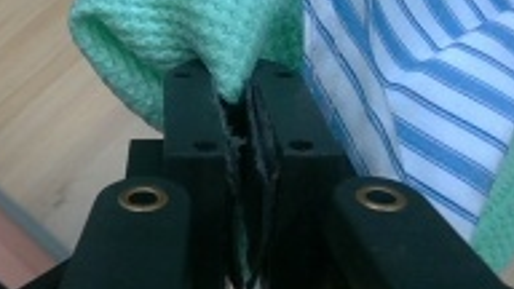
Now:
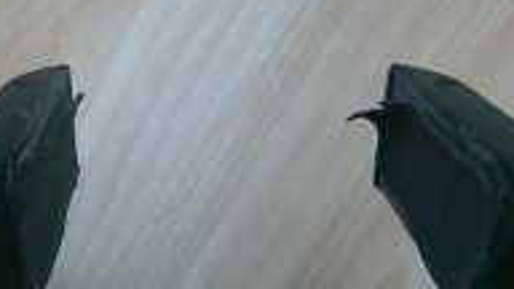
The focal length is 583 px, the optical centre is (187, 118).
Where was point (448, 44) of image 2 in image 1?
out of view
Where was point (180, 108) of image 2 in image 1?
out of view
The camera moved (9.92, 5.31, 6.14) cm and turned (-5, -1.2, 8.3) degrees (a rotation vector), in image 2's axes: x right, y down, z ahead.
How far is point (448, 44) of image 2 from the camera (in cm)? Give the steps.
Same point in image 1: out of view, so can't triangulate
Depth by eye ≈ 18.1 cm
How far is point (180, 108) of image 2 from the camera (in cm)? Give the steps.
Same point in image 1: out of view, so can't triangulate
Depth by eye ≈ 18.9 cm
